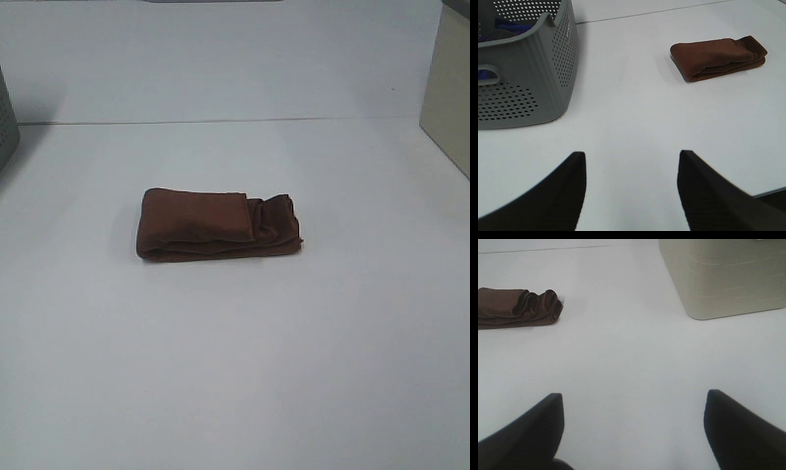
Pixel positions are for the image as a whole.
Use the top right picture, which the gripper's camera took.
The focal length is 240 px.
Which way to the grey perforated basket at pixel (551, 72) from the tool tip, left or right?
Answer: left
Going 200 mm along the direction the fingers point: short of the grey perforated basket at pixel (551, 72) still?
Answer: yes
